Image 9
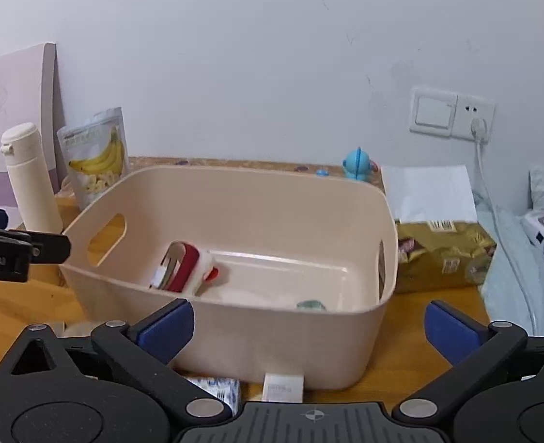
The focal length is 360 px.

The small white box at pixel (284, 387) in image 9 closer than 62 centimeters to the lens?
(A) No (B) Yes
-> (B) Yes
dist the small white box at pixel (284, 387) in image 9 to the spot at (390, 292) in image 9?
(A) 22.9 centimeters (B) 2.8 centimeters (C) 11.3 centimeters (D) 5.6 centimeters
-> (C) 11.3 centimeters
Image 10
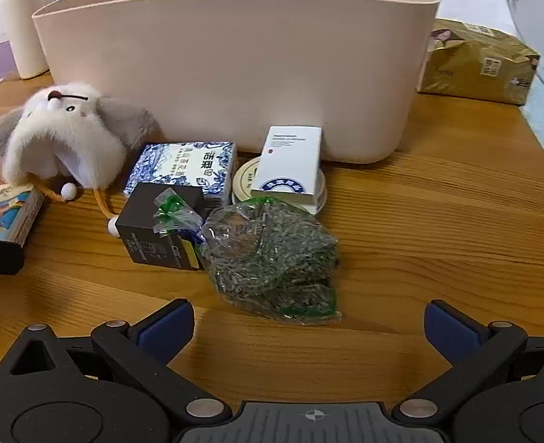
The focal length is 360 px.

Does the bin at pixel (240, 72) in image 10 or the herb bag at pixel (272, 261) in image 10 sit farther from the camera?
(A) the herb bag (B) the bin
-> (B) the bin
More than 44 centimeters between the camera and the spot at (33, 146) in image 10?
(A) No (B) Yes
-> (A) No
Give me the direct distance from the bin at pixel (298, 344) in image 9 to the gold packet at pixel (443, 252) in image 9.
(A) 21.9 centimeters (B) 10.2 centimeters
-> (A) 21.9 centimeters
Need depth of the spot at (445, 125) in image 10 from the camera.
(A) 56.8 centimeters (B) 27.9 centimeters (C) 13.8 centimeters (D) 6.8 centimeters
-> (B) 27.9 centimeters
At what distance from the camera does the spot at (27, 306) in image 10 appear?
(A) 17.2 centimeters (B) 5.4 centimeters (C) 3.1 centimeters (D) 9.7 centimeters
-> (A) 17.2 centimeters
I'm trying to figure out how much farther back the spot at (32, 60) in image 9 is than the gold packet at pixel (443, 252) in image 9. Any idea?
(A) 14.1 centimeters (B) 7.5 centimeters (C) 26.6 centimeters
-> (C) 26.6 centimeters
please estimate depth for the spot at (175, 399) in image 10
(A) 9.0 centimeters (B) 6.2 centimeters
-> (B) 6.2 centimeters
